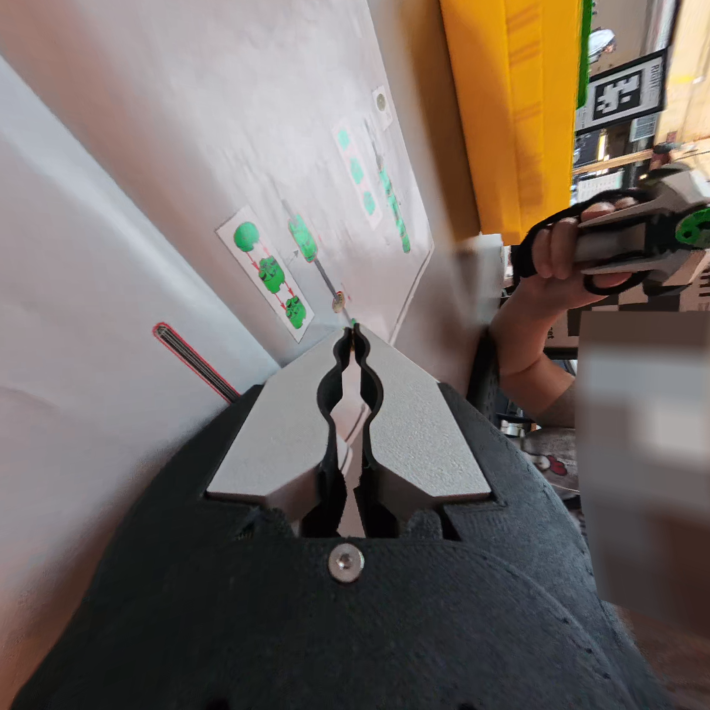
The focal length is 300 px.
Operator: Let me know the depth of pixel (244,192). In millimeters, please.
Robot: Pixel (244,192) sits about 104 millimeters away.
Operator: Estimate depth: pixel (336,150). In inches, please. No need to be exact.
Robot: Approximately 6 inches.
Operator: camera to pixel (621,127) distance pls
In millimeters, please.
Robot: 4611 millimeters or so.
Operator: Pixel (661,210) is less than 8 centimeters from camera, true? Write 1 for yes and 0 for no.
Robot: 0
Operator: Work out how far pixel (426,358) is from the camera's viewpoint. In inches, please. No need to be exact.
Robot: Somewhere near 10 inches.
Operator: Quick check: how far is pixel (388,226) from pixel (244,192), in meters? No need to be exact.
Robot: It's about 0.12 meters.
